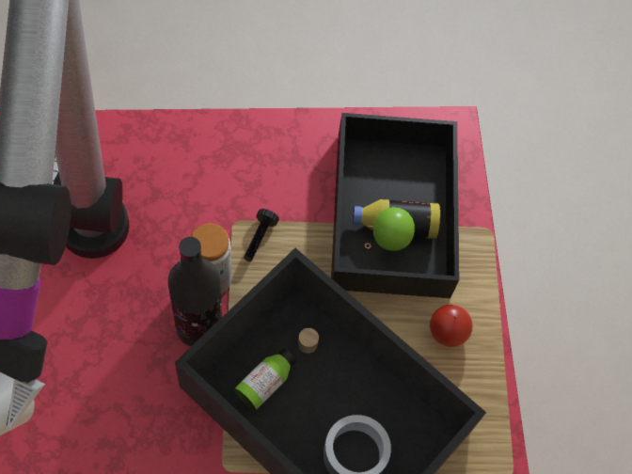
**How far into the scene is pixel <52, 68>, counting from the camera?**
1.13 m.

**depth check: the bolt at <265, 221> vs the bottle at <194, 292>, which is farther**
The bolt.

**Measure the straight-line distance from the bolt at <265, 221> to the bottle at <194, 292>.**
0.29 m.

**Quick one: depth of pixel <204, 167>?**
1.74 m.

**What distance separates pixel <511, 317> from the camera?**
2.47 m.

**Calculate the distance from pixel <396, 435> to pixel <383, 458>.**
0.07 m.

